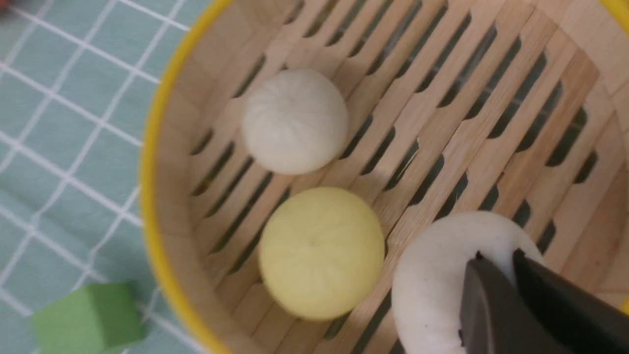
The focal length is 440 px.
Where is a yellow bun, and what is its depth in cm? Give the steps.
Location: (322, 253)
Opposite edges: (273, 297), (370, 208)
Size in the image = √((370 − 273)² + (297 − 208)²) = 132 px
Real size ≈ 6.4 cm
Depth = focal length × real size ÷ size in the image = 440 × 6.4 ÷ 132 = 21.3 cm
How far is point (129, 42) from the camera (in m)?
0.333
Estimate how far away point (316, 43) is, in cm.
27.5
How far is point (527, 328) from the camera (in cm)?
7.8
